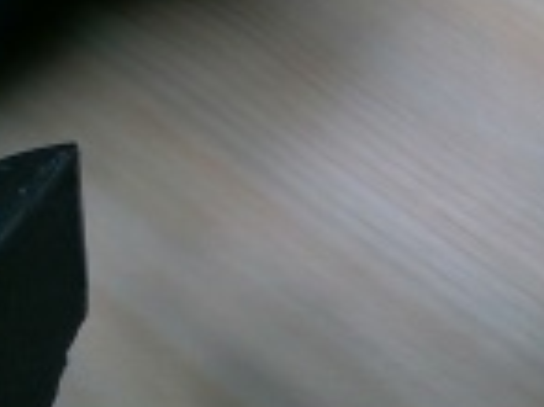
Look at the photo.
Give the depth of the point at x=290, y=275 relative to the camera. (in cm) Close to 12.3 cm.
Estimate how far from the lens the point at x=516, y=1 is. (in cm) Somewhere near 13.8 cm.
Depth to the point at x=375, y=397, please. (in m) Depth: 0.116 m.
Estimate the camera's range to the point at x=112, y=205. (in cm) I'd estimate 12.9 cm.
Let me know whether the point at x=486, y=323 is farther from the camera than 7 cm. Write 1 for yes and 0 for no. 1
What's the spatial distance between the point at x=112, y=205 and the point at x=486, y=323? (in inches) That's roughly 2.4 in.
